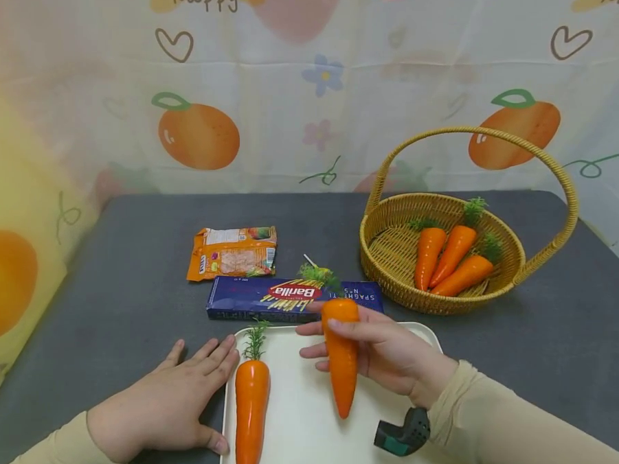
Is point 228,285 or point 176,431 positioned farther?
point 228,285

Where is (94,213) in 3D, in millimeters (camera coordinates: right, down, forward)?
(-456, -44, 669)

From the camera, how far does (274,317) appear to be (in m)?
0.510

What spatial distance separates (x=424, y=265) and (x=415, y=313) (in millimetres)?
95

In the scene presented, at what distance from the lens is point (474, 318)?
546mm

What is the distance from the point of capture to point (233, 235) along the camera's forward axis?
61.9 centimetres

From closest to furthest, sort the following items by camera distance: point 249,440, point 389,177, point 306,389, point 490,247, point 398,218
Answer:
1. point 249,440
2. point 306,389
3. point 490,247
4. point 398,218
5. point 389,177

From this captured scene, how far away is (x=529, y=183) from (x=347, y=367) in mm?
671

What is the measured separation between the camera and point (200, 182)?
0.732 meters

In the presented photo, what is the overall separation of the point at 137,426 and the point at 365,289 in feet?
1.176

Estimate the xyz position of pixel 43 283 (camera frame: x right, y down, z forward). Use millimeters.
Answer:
(-447, 96, 522)

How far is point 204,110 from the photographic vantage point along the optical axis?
1.886ft

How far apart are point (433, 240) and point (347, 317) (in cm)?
29.1

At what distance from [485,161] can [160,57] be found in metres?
0.646

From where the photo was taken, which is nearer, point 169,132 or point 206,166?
point 169,132

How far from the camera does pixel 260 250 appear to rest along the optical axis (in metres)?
0.590

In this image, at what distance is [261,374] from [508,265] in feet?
1.406

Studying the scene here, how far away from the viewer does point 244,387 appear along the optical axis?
0.416 m

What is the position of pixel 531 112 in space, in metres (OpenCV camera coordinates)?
(0.405, -0.243, 0.645)

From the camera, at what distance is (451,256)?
23.17 inches

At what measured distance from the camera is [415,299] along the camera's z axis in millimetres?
504

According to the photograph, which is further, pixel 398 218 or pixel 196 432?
pixel 398 218

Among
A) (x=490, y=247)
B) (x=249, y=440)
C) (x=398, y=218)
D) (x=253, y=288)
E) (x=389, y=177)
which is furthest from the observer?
(x=389, y=177)
